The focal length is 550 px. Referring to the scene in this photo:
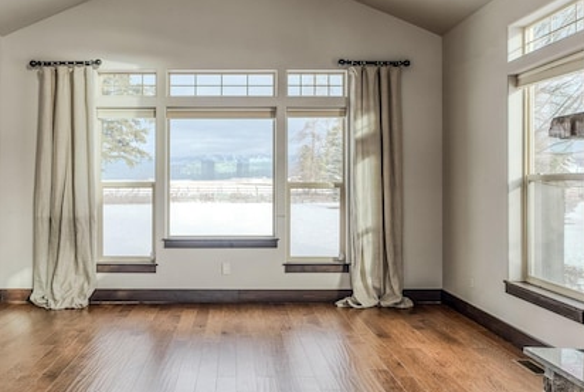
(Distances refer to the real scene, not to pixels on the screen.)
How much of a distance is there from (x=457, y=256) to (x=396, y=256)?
21.5 inches

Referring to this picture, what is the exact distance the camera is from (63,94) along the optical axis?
200 inches

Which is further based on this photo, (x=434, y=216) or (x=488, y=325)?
(x=434, y=216)

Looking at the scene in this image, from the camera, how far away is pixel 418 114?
5604mm

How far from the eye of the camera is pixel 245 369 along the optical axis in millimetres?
3591

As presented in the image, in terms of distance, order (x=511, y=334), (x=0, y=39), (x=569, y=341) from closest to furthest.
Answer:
(x=569, y=341) → (x=511, y=334) → (x=0, y=39)

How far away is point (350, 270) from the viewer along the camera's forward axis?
5518 millimetres

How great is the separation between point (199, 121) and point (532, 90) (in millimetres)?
2983

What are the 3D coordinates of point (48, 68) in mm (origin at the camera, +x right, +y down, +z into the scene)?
(-2377, -1239, 5106)

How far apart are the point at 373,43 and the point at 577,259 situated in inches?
110

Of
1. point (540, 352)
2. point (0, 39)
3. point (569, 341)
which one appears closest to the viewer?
point (540, 352)

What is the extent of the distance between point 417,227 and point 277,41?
2.32m

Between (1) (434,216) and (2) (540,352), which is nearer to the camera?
(2) (540,352)

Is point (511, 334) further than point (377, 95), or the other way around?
point (377, 95)

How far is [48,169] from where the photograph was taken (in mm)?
5117

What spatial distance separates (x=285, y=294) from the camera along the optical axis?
5.51m

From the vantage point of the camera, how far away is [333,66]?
549 cm

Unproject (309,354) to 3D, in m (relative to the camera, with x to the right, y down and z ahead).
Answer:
(0.11, 1.10, 3.96)

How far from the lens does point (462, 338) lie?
176 inches

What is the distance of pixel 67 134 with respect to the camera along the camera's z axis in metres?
5.09

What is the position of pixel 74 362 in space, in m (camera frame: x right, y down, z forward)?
(-1.46, 1.11, 3.62)

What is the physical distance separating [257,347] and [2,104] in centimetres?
348

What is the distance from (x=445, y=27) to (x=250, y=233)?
9.03 ft
